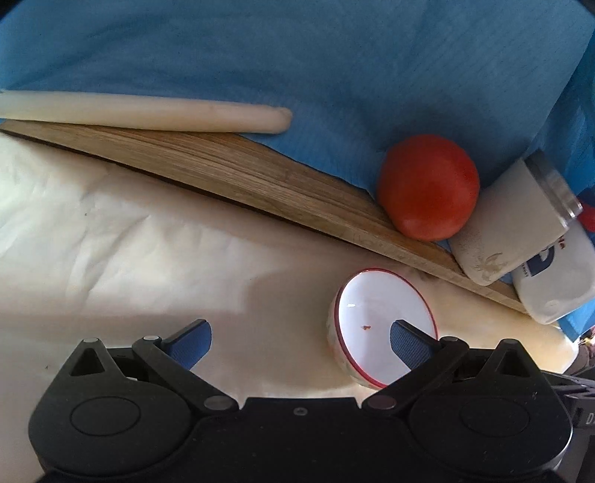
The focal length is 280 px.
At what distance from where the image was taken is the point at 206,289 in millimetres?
170

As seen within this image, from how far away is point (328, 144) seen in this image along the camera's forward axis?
0.591 ft

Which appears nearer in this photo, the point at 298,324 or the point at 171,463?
the point at 171,463

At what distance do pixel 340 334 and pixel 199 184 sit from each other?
0.378 feet

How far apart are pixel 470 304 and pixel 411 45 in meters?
0.233

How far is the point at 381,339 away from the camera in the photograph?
0.659 feet

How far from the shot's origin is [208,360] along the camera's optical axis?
5.78 inches

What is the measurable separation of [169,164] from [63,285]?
0.102 meters

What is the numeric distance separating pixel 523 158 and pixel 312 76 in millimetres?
155

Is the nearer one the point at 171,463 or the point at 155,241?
the point at 171,463

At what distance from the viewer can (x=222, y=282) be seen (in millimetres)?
176

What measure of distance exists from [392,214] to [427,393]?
12.6cm

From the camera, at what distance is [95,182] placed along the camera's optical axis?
0.536ft

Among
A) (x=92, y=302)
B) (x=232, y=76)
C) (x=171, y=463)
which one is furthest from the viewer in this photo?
(x=232, y=76)

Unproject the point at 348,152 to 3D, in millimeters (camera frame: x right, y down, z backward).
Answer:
(33, -73, -181)

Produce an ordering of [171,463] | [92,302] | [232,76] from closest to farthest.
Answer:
1. [171,463]
2. [92,302]
3. [232,76]

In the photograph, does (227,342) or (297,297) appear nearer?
(227,342)

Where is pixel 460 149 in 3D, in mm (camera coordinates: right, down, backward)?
(101, -69, -146)

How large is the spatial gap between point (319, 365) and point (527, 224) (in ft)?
0.556

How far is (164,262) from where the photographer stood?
0.166 m

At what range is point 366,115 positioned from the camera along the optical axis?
0.165 m

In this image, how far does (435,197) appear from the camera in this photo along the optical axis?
0.148 m

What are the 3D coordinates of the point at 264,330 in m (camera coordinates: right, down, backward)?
(-0.022, 0.045, -0.171)
